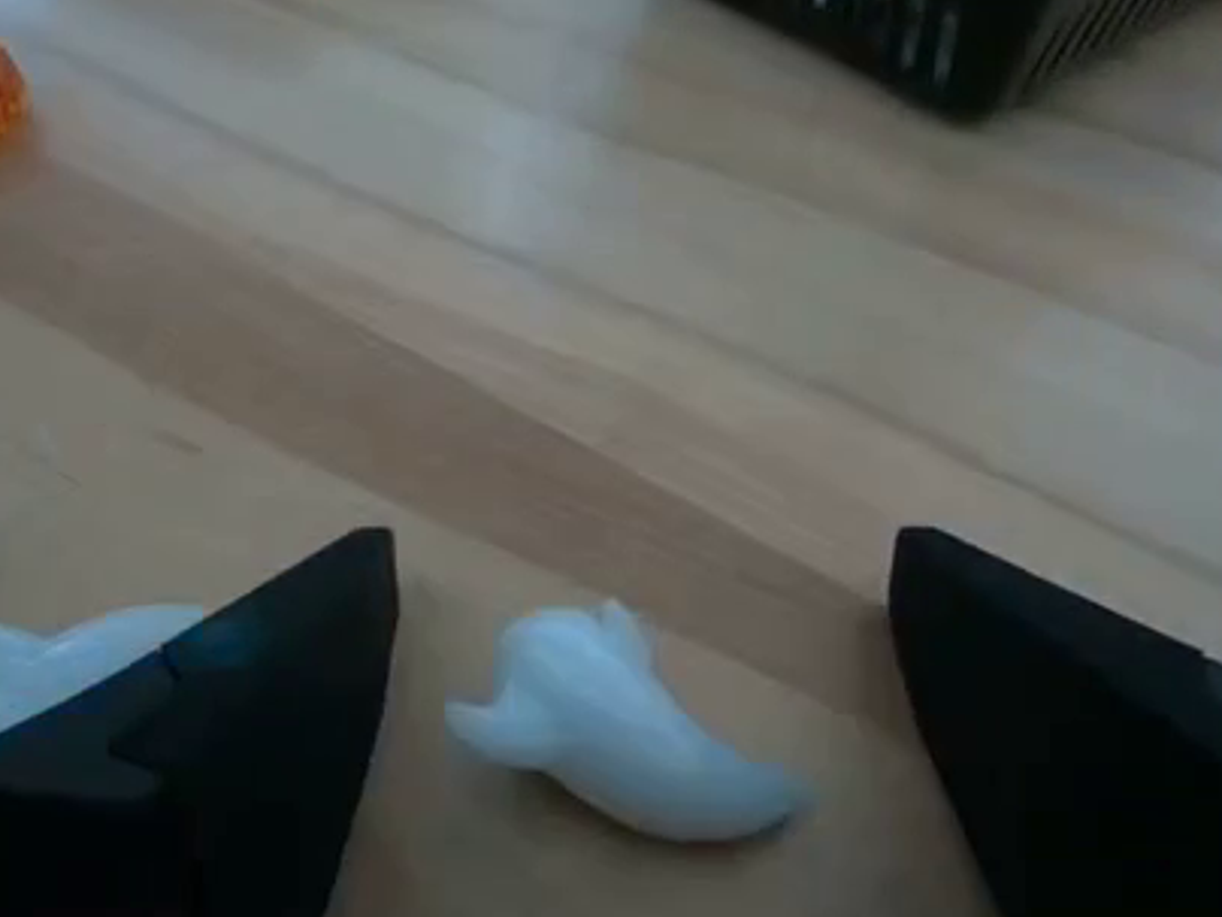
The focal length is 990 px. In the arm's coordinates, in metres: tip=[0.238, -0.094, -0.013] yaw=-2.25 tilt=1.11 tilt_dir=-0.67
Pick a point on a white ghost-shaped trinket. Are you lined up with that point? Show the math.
White ghost-shaped trinket: pixel (615, 721)
Spot straight below the gripper: (644, 590)
Gap right in the image ≈ -0.004 m
Gap up in the image ≈ -0.019 m
Image right, in the arm's axes = (cos(yaw), sin(yaw)) = (cos(-2.25), sin(-2.25)) = (-0.628, -0.778)
Image up, in the arm's axes = (-sin(yaw), cos(yaw)) = (0.778, -0.628)
Move = gap right × image right + gap up × image up = -0.004 × (-0.628, -0.778) + (-0.019) × (0.778, -0.628) = (-0.012, 0.015) m
Goal = tip + move = (0.238, -0.094) + (-0.012, 0.015) = (0.226, -0.079) m
Distance to move = √((-0.012)² + 0.015²) = 0.019 m
Lined up (within 0.02 m)? 0.019 < 0.02, so yes
